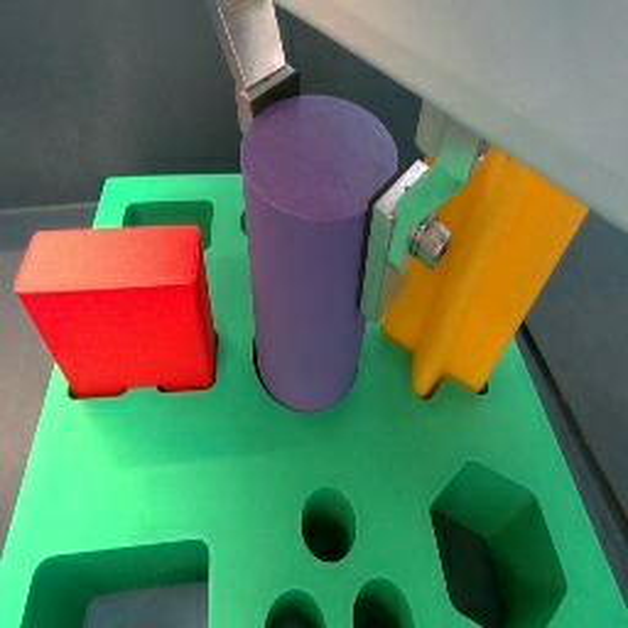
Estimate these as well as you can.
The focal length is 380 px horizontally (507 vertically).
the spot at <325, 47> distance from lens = 287 mm.
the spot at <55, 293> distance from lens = 136 mm.
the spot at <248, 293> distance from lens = 209 mm.
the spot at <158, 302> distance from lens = 144 mm.
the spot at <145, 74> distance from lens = 273 mm.
